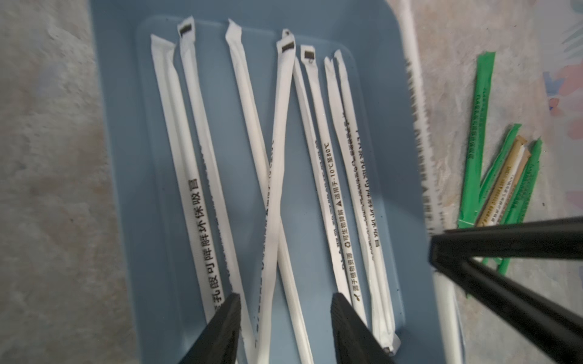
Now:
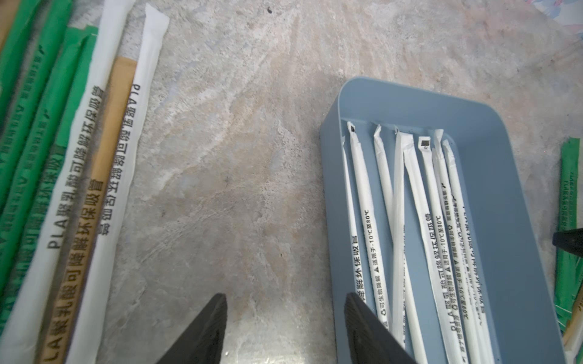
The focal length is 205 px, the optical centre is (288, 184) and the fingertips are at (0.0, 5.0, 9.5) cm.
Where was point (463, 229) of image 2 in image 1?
[357, 156]
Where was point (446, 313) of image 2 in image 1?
[337, 252]
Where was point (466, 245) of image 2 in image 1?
[360, 175]
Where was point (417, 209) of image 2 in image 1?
[305, 135]
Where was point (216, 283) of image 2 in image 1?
out of view
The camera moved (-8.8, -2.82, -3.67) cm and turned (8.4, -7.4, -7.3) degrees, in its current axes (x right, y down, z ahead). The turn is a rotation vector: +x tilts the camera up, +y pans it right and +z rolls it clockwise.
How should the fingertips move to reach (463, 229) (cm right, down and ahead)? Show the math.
In image 1: (357, 156)
Lens distortion: small
With the camera's turn undone = (357, 156) rotated by (-8.4, 7.4, 7.3) degrees = (389, 197)
Shift in x = 389 - 463 = -74 px
Pixels from centre = 389 - 288 = 101 px
Depth = (focal length * move right - pixels from centre * move ahead) / shift = (205 * (-8.8) - 101 * (-3.67)) / (-74) = (-1804 - (-370.67)) / (-74) = -1433.33 / (-74) = 19.4 cm
Right of the camera ≈ 16.7 cm
Down from the camera ≈ 4.0 cm
From the fingertips = (right, down, depth) - fingertips = (16.7, 4.0, 19.4) - (0.0, 5.0, 9.5) = (16.7, -1.0, 9.9) cm
Would the fingertips close on that exact spot? no
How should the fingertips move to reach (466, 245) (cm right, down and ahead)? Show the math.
In image 1: (360, 175)
Lens distortion: small
With the camera's turn undone = (360, 175) rotated by (-8.4, 7.4, 7.3) degrees = (391, 217)
Shift in x = 391 - 466 = -75 px
Pixels from centre = 391 - 288 = 103 px
Depth = (focal length * move right - pixels from centre * move ahead) / shift = (205 * (-8.8) - 103 * (-3.67)) / (-75) = (-1804 - (-378.01)) / (-75) = -1425.99 / (-75) = 19.0 cm
Right of the camera ≈ 16.6 cm
Down from the camera ≈ 5.3 cm
From the fingertips = (right, down, depth) - fingertips = (16.6, 5.3, 19.0) - (0.0, 5.0, 9.5) = (16.6, 0.3, 9.5) cm
Would the fingertips close on that exact spot? no
